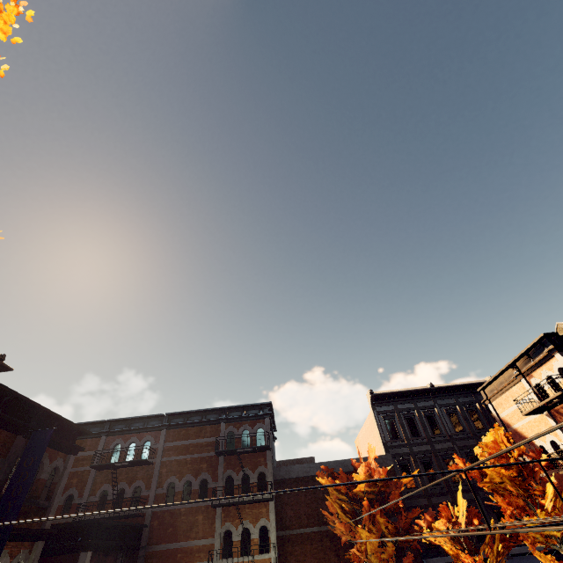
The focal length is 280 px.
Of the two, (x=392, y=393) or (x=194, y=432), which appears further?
(x=392, y=393)

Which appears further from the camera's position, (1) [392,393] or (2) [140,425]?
(1) [392,393]

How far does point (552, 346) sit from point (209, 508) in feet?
67.0

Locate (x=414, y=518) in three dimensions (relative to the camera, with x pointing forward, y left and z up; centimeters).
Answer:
(1808, -856, -1523)

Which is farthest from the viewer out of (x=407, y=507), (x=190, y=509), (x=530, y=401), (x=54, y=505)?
(x=407, y=507)

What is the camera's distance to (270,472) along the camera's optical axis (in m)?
17.1

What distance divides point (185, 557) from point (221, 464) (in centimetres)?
436

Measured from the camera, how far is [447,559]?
1656 centimetres

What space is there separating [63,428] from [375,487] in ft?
45.0

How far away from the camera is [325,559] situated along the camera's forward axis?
16297 millimetres

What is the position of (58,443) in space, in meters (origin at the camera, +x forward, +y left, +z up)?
(11.79, 9.34, -6.80)

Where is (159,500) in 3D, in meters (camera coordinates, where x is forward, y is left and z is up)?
(16.56, 7.17, -12.86)

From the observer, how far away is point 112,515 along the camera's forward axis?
52.9 ft

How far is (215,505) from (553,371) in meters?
19.2

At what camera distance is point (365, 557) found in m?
10.5

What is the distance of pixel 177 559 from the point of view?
1479cm

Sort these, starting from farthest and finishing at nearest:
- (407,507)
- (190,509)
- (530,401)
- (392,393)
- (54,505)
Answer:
1. (392,393)
2. (407,507)
3. (190,509)
4. (530,401)
5. (54,505)

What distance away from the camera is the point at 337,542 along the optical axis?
16.8 m

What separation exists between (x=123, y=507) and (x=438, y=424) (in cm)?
2209

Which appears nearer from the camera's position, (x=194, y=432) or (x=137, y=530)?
(x=137, y=530)

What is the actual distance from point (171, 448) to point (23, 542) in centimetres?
881

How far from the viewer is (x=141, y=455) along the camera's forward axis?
1831cm

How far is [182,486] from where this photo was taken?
55.6 ft
